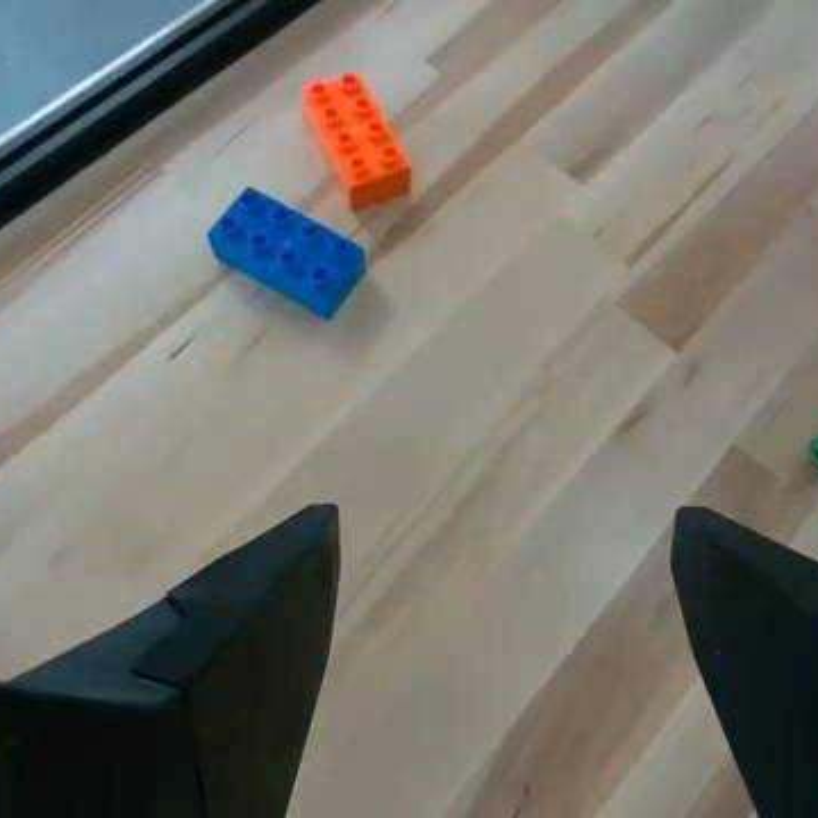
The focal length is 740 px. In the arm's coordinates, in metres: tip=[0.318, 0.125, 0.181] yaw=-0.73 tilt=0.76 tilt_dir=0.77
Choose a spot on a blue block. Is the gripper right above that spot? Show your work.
Blue block: at (278, 246)
Going straight down, the gripper lands at: (448, 659)
Offset right in the picture: about -0.077 m
Offset up in the picture: about 0.171 m
Picture right, in the arm's axes = (cos(yaw), sin(yaw)) = (cos(-0.73), sin(-0.73)) = (0.745, -0.667)
Picture up, in the arm's axes = (-sin(yaw), cos(yaw)) = (0.667, 0.745)
Move = offset right * picture right + offset up * picture up = -0.077 * (0.745, -0.667) + 0.171 * (0.667, 0.745) = (0.057, 0.179) m
New position = tip + move = (0.318, 0.125) + (0.057, 0.179) = (0.375, 0.304) m
Distance to move = sqrt(0.057^2 + 0.179^2) = 0.188 m
Lined up (within 0.02 m)? 0.188 >= 0.02, so no
